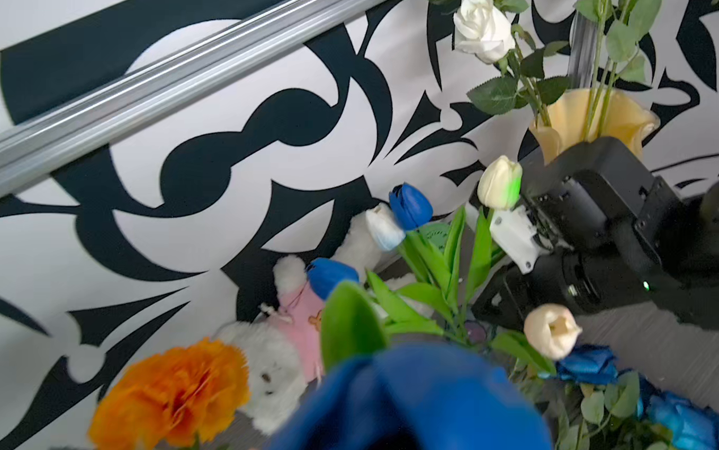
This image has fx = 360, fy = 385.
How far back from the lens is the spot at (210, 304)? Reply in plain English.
From where the picture was taken, the spot at (210, 304) is about 53.9 centimetres away.

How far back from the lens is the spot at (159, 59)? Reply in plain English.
From where the picture was taken, the spot at (159, 59) is about 35.4 centimetres away.

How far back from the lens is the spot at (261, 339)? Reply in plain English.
From where the picture was taken, the spot at (261, 339) is about 51.1 centimetres away.

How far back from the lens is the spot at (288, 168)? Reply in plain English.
From where the picture was taken, the spot at (288, 168) is about 48.5 centimetres away.

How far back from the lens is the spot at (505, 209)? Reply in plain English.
From where the picture was taken, the spot at (505, 209) is about 29.9 centimetres away.

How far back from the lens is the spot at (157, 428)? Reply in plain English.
From where the picture was taken, the spot at (157, 428) is about 20.9 centimetres away.

